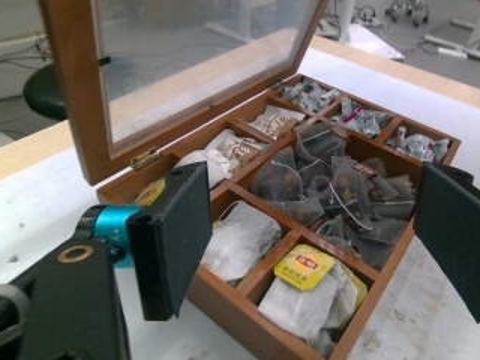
Query: If I want a cropped picture showing the yellow-labelled packet near 303,266 without the lid near 164,60, should I cut from the right or left side?
Result: left
Query: Measured horizontally, which is nearer the right border of the photo: the yellow-labelled packet near 303,266 or the lid near 164,60?
Result: the yellow-labelled packet
Query: When a scanner sweeps this picture from top to bottom, does it reach the yellow-labelled packet near 303,266 earlier than the lid near 164,60?
Result: no
Query: If the gripper ignored the item closer to the image's top edge, which of the lid near 164,60 or the yellow-labelled packet near 303,266 would it pick?
Result: the yellow-labelled packet
Query: Suppose two grippers wait at opposite side edges of the image. Which one, right or left, has the shorter reach to the box near 146,107?
Result: left
